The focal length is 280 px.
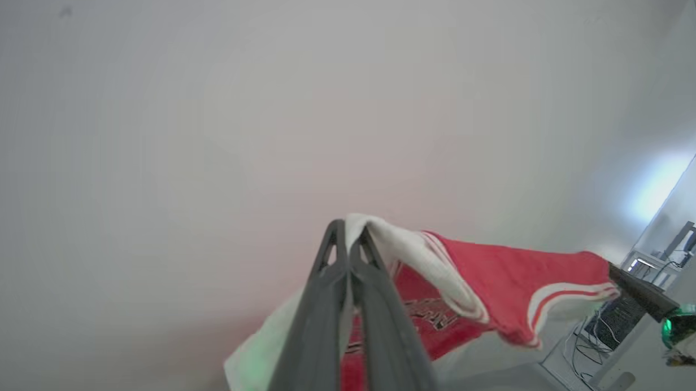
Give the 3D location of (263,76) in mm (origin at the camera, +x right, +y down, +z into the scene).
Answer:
(-68, -96, 219)

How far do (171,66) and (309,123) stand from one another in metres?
0.11

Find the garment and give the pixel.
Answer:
(495, 279)

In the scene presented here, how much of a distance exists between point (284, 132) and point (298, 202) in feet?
0.21

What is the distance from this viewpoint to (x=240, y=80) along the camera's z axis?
21.3cm

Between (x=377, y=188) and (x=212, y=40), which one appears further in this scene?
(x=377, y=188)

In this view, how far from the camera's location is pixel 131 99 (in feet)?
0.64

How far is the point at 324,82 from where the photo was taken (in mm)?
240

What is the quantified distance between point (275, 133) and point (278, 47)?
0.228 ft

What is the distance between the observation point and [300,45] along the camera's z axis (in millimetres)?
225

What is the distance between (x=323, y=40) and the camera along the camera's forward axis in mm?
232

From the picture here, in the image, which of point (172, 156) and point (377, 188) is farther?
point (377, 188)

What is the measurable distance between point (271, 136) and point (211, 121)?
0.05 metres

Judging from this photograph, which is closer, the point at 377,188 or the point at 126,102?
the point at 126,102

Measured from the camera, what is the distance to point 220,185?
22.9cm

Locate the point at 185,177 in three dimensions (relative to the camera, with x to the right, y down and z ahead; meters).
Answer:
(-0.131, -0.015, 0.222)

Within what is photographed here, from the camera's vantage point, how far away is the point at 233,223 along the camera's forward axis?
245 mm

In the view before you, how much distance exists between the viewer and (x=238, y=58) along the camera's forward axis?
8.22 inches
